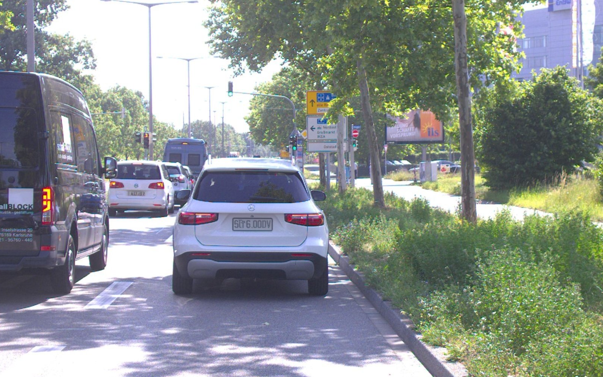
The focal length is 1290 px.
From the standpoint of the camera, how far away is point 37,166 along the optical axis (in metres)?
13.7

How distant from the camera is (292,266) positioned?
1432 cm

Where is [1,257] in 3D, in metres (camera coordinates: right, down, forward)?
(-3.17, 0.72, 13.62)

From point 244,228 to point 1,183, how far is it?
2682 millimetres

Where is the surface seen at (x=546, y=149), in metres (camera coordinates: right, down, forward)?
(9.83, -1.57, 51.98)

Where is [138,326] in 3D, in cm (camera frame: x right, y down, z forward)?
(-156, 132, 1237)

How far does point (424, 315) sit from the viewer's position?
1144 cm

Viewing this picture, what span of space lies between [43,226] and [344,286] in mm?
4467

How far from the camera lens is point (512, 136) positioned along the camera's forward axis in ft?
173

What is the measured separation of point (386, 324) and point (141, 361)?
3244 mm

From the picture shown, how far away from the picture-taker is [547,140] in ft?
170

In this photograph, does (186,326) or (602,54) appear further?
(602,54)

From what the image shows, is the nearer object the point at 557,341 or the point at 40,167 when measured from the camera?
the point at 557,341

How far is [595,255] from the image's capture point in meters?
14.6

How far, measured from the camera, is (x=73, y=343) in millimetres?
11067

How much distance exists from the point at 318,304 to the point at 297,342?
3154 mm

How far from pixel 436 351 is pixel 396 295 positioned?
3832mm

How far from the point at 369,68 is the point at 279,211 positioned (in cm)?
2024

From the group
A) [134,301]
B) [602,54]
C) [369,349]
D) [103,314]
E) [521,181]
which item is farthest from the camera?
[602,54]

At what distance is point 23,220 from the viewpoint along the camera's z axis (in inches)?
537

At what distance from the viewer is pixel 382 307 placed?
14212 millimetres

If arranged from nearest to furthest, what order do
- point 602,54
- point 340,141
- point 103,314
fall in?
point 103,314 → point 340,141 → point 602,54
